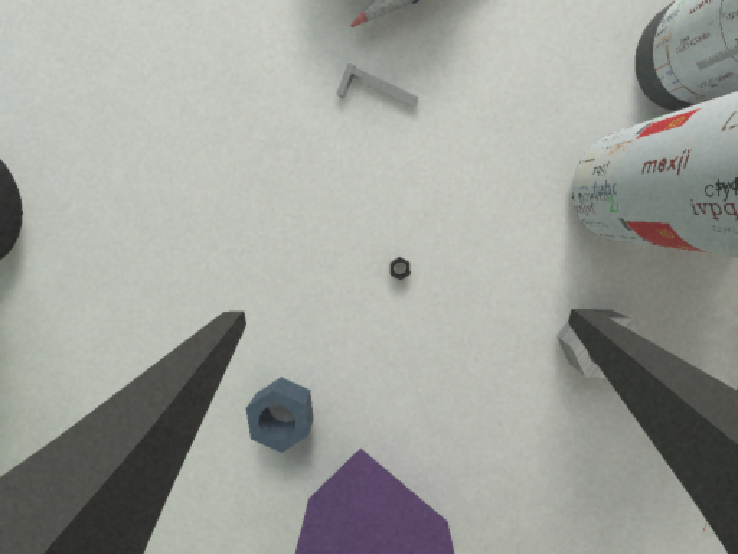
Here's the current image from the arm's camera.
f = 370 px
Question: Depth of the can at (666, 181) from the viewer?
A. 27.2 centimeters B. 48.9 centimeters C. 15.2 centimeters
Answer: C

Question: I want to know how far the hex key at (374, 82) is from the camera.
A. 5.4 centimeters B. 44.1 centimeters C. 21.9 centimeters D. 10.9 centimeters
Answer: C

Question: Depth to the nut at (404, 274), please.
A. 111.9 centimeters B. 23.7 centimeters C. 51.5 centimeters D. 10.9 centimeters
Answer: B

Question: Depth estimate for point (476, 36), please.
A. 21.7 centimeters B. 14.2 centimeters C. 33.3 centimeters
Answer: A

